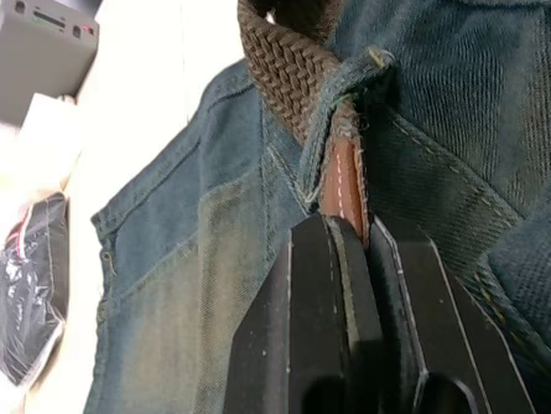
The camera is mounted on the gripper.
1. Distance of the braided belt located at (292, 55) from the lens?
A. 99 millimeters B. 155 millimeters
B
2. Is the separation between the surface at (162, 205) and the camera under 600 millimeters?
A. Yes B. No
A
3. distance from camera to the surface at (500, 19)?
A. 57 millimeters B. 115 millimeters
B
